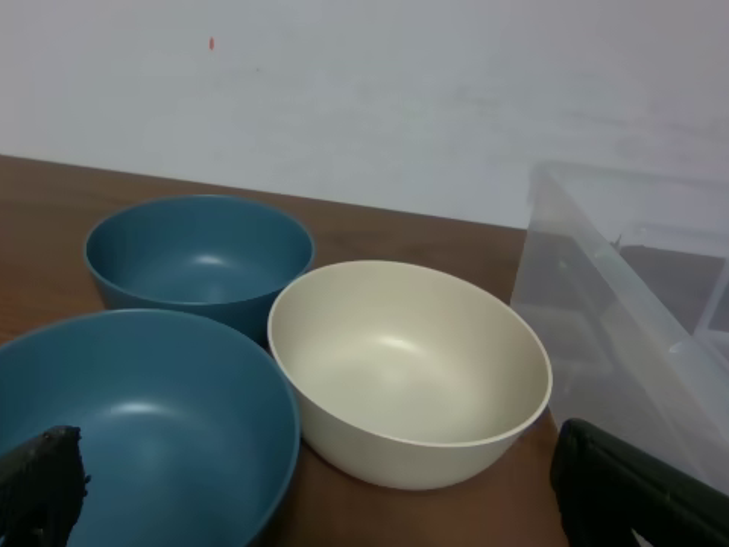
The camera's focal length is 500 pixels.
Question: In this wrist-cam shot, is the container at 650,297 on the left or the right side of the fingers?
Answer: right

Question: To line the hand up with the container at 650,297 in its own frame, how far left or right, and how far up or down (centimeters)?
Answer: 15.9cm to the right, then 3.7cm down

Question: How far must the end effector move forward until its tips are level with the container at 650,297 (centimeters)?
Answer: 12.9cm

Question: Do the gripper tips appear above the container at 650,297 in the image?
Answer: no

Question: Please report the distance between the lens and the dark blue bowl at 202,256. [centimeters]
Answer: 45.2cm

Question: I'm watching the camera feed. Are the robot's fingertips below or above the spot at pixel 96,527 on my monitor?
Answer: above

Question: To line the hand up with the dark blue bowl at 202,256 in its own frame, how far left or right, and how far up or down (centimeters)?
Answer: 9.7cm to the left, then 11.1cm down

